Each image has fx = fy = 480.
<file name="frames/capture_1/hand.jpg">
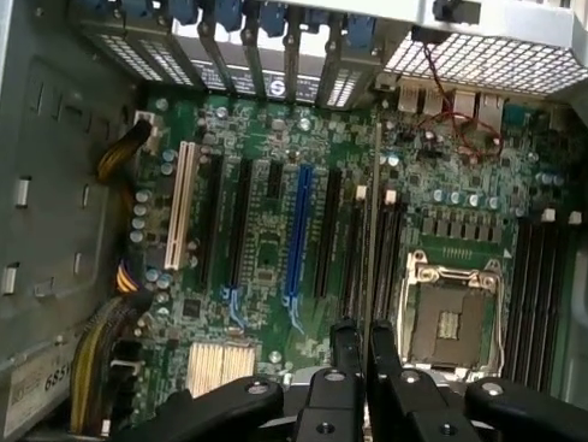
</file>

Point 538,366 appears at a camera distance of 33.5cm.
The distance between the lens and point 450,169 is 33.6cm.
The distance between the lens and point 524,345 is 33.5cm.
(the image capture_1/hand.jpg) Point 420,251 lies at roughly 33.5cm from the camera.
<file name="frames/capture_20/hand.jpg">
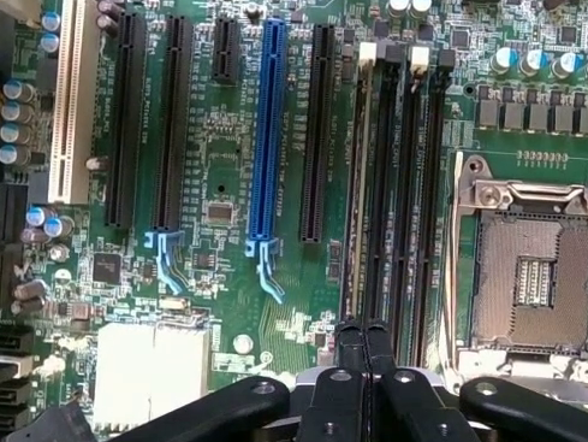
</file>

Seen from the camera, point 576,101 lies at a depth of 19.0cm.
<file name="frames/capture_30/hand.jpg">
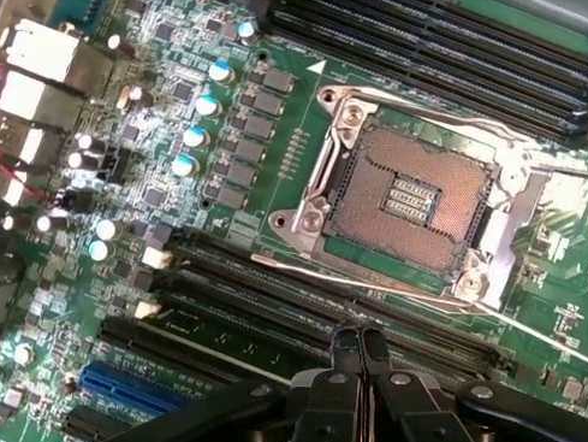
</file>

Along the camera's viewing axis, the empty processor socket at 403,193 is 19.3cm out.
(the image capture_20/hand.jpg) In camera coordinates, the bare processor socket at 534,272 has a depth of 19.3cm.
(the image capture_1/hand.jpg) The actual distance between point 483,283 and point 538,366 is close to 7.4cm.
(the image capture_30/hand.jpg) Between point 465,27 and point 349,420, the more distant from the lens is point 465,27.
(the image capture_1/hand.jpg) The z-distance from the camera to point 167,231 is 33.2cm.
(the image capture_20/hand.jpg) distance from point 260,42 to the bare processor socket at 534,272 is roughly 15.2cm
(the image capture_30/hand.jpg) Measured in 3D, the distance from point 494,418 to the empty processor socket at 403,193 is 11.2cm.
